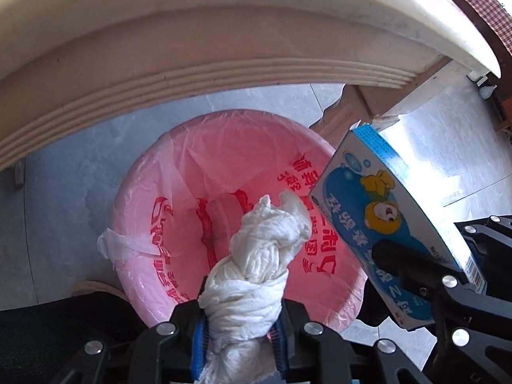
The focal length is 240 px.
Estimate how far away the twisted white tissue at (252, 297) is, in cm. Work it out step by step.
True span ≈ 3.0 cm
Endpoints: (205, 284), (280, 306)
Span in the image = √((280 - 205)² + (306 - 284)²) = 78 px
Distance from the camera = focal length · true span / span in the image = 240 · 3.0 / 78 = 9.2 cm
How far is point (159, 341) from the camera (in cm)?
7.0
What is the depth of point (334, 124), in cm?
32.5
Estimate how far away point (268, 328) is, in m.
0.084
